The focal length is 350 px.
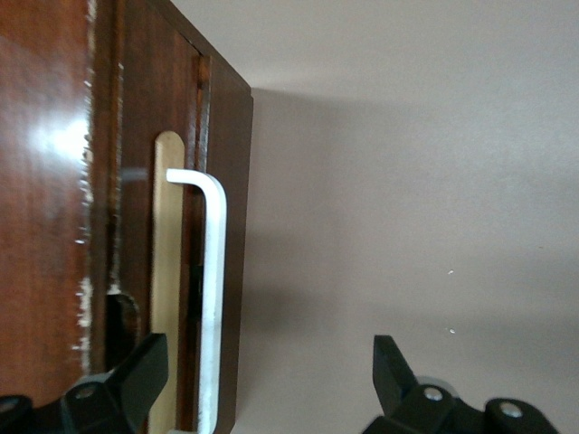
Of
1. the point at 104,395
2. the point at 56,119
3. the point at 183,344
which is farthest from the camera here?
the point at 183,344

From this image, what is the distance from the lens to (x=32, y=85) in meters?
0.141

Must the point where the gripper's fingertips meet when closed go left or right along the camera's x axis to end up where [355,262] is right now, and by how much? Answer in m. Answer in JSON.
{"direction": "right", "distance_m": 0.069}

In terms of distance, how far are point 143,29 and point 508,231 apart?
1.021 feet

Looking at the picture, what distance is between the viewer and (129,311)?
173mm

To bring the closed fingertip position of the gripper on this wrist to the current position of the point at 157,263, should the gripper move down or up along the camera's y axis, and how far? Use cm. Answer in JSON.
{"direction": "up", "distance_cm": 3.9}

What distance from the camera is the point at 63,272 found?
0.475 ft

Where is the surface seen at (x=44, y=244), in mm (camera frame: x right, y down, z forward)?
(-104, 10, 146)

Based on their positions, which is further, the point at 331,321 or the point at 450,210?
the point at 331,321

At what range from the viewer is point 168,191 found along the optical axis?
19.6 cm

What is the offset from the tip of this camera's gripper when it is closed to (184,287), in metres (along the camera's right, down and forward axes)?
(-0.056, -0.021, 0.051)

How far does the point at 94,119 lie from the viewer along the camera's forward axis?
5.59 inches

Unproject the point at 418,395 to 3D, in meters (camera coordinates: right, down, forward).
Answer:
(0.038, 0.053, 0.105)

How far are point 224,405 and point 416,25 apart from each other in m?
0.379

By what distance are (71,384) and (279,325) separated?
219 mm

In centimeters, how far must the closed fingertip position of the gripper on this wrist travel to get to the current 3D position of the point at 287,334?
18.9

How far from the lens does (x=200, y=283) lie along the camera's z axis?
223 millimetres

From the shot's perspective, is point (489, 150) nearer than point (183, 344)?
No

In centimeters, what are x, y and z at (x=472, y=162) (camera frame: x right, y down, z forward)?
(15.8, -5.1, 30.6)

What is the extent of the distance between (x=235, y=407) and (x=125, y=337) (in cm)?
22.9

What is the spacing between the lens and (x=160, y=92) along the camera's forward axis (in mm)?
184

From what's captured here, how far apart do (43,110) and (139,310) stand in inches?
3.98

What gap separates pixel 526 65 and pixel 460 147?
0.085 metres

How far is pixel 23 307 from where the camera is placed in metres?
0.149

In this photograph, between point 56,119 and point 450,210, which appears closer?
point 56,119

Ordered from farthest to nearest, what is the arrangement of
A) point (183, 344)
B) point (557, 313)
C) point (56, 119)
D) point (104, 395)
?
point (557, 313), point (183, 344), point (56, 119), point (104, 395)

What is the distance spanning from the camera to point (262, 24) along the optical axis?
0.332m
